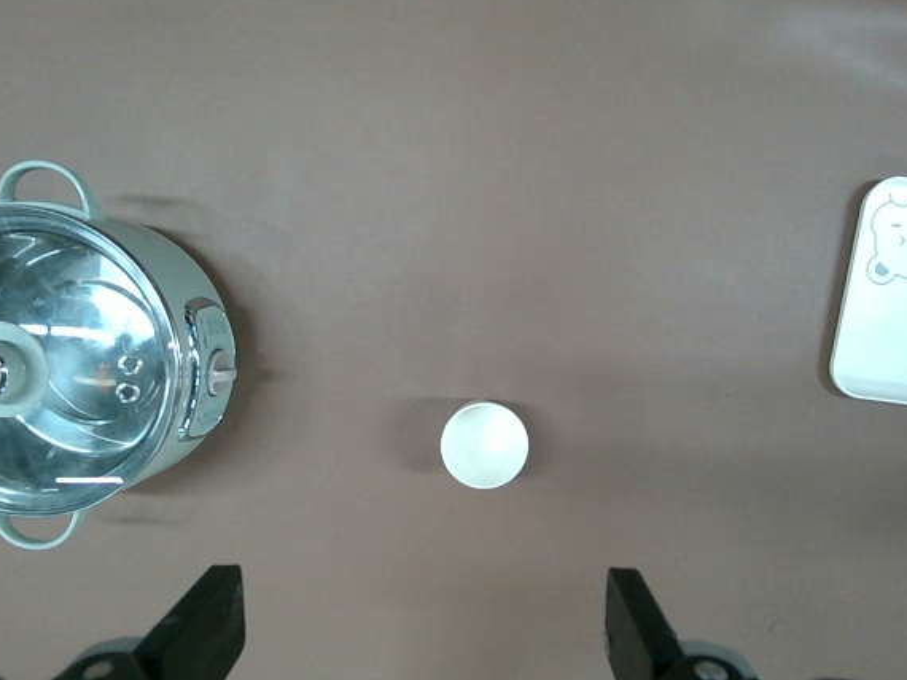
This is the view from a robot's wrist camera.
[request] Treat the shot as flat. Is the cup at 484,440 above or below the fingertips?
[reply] Above.
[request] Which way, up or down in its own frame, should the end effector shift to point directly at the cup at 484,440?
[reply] Down.
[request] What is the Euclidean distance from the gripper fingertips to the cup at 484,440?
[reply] 38.8 cm.
